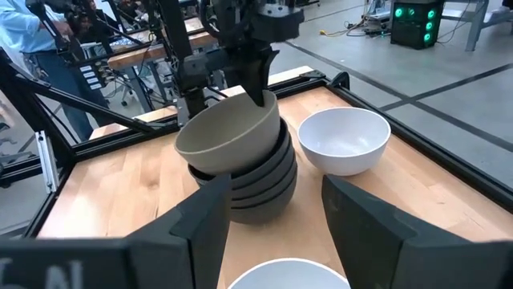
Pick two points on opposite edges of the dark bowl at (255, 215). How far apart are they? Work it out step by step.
True size: about 9.5 cm
Opposite edges: (238, 223), (295, 186)
Size in the image = sqrt((295 - 238)^2 + (223 - 186)^2) = 68 px
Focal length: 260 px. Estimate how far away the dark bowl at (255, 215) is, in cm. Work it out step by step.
Distance = focal length * true size / size in the image = 260 * 9.5 / 68 = 36.3 cm
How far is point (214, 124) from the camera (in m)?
0.410
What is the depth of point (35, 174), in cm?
64.8
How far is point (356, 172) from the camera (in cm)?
41.3
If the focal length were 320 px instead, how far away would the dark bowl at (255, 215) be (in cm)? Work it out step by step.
Distance = focal length * true size / size in the image = 320 * 9.5 / 68 = 44.7 cm
